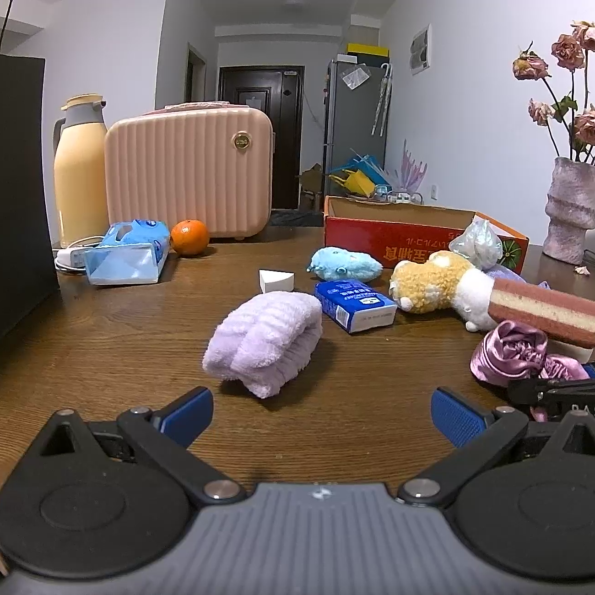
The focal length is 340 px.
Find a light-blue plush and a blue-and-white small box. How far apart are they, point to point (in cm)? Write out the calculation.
Light-blue plush: pixel (331, 263), depth ≈ 41.2 cm
Blue-and-white small box: pixel (359, 308), depth ≈ 31.4 cm
Offset in the image plane ≈ 5.9 cm
Depth offset = 41.2 - 31.4 = 9.8 cm
Distance = sqrt(offset in the image plane^2 + depth offset^2) = sqrt(5.9^2 + 9.8^2) = 11.4 cm
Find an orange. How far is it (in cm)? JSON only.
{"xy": [188, 236], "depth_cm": 48.8}
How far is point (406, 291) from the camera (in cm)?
34.4
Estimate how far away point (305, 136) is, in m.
4.385
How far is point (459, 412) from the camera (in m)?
0.115
